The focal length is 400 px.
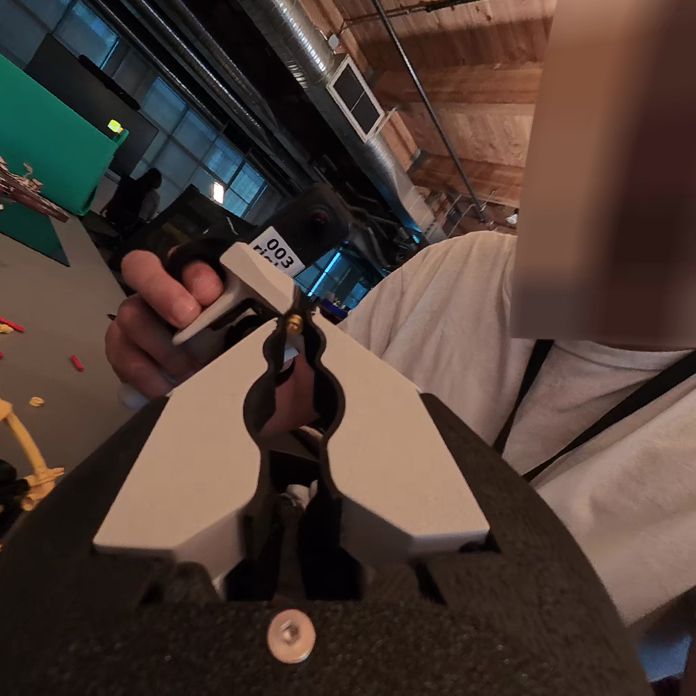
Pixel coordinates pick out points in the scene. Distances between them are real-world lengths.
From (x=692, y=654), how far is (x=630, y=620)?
0.032m

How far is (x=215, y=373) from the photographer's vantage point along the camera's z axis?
98mm

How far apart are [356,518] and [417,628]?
0.021 metres

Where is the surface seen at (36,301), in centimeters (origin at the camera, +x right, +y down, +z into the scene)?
(-37.9, -5.6, 44.5)

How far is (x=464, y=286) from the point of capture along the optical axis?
436mm

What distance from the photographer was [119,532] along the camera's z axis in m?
0.061

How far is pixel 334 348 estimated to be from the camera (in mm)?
113

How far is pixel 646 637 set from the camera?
0.316 metres

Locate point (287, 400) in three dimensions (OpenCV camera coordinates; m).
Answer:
(-0.073, 0.061, 0.455)

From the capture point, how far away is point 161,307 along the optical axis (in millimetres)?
189

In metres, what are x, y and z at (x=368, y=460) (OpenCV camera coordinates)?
(0.003, 0.022, 0.079)

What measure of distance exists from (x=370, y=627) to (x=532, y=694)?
1.8cm

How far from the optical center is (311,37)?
10.955ft

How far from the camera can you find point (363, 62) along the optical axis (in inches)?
164.30

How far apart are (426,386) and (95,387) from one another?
328 millimetres

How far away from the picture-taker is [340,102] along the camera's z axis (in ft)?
12.054
